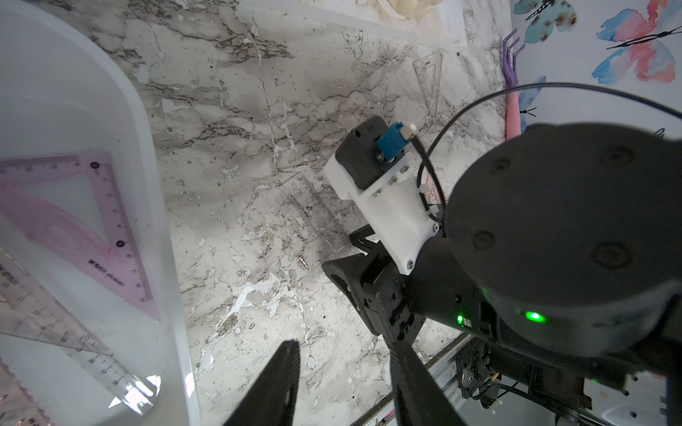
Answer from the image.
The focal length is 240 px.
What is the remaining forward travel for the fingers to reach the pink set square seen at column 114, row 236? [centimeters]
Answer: roughly 7.8 cm
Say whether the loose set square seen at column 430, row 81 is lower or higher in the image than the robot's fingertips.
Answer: higher
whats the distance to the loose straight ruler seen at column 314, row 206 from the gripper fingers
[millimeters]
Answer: roughly 170 mm
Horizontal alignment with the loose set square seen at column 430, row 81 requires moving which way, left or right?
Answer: right
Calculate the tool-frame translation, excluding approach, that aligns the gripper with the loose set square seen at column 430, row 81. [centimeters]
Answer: 13.4 cm right, then 9.7 cm up
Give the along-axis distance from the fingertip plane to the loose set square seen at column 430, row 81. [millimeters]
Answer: roughly 354 mm
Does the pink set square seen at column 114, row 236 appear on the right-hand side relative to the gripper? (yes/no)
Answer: no
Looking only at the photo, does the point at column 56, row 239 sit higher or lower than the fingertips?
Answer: higher
